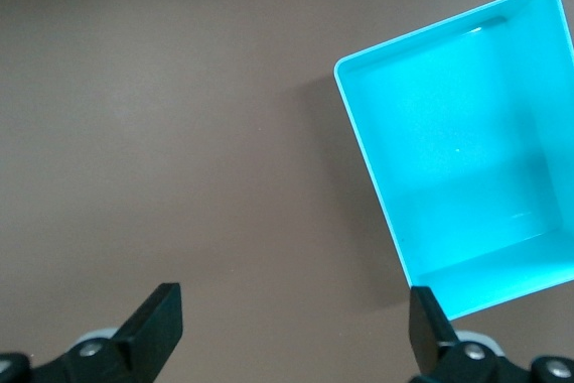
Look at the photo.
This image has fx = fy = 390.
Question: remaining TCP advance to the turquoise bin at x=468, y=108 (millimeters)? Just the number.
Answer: 354

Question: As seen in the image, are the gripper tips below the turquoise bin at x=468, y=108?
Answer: yes

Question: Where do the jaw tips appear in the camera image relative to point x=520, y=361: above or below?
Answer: above

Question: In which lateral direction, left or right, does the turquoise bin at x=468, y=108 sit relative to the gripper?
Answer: right

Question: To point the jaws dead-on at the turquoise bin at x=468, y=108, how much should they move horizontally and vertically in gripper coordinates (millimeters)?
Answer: right: 202 and up: 77

